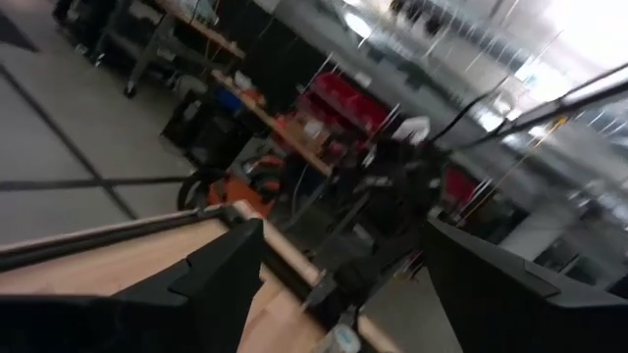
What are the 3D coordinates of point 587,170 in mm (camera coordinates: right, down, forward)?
(3449, -120, 3993)

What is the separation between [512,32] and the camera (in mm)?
3172

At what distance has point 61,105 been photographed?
2380mm

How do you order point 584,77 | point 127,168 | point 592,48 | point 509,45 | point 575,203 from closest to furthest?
1. point 127,168
2. point 592,48
3. point 584,77
4. point 509,45
5. point 575,203

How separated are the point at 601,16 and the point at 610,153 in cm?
203.5

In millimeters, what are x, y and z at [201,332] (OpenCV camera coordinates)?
(-22, 30, 62)

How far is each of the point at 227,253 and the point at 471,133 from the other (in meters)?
4.804

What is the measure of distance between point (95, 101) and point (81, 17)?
136.5 cm

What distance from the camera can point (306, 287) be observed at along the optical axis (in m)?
0.799

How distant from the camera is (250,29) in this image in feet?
13.687

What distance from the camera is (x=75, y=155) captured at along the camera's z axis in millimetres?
2044

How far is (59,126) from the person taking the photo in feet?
7.133

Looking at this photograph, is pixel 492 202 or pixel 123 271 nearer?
pixel 123 271

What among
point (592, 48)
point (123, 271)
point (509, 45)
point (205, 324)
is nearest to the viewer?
point (205, 324)

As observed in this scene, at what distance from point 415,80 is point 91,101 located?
3664 millimetres

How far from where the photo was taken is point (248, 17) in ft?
13.653

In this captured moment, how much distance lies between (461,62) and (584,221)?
105.60 inches

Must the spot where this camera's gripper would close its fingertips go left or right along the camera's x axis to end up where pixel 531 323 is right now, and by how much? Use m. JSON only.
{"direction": "right", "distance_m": 0.032}

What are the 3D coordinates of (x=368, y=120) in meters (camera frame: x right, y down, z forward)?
(0.719, -0.816, 4.362)

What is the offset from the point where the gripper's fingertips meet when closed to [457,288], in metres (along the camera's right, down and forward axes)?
(0.028, 0.010, -0.024)

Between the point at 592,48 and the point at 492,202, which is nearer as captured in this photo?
the point at 592,48

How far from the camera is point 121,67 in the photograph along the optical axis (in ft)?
12.146

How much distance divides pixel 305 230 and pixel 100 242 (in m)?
2.947

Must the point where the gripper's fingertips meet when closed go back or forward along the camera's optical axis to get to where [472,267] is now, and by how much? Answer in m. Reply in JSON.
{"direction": "back", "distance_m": 0.031}

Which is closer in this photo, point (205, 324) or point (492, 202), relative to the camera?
point (205, 324)

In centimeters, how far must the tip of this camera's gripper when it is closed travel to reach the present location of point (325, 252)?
325.8

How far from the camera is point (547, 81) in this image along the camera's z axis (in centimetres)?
320.6
